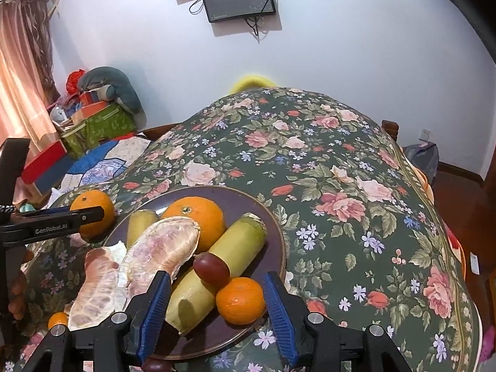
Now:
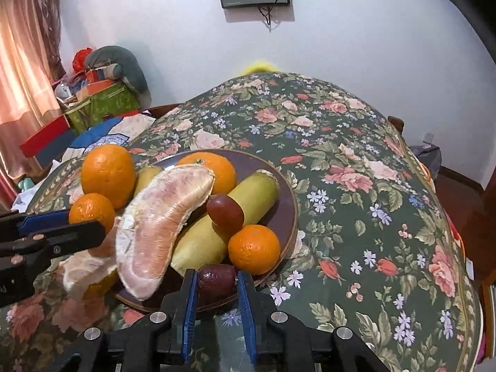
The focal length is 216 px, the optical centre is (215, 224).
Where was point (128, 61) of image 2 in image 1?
[120, 82]
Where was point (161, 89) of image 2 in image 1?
[156, 108]
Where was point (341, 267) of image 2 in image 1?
[329, 306]
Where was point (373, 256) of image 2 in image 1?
[363, 289]
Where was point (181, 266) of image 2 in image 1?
[173, 320]
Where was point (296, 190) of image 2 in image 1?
[286, 228]
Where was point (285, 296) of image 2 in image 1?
[272, 340]
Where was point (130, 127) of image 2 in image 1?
[126, 151]
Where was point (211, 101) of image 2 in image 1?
[203, 124]
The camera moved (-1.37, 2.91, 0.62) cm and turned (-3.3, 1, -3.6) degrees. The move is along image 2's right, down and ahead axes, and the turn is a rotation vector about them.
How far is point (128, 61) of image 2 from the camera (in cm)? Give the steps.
In image 1: (120, 82)
Lens distortion: too large to triangulate
Depth by eye ≈ 114.7 cm
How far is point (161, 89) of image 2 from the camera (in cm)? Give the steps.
In image 1: (156, 108)
Lens distortion: too large to triangulate
Depth by eye ≈ 141.1 cm
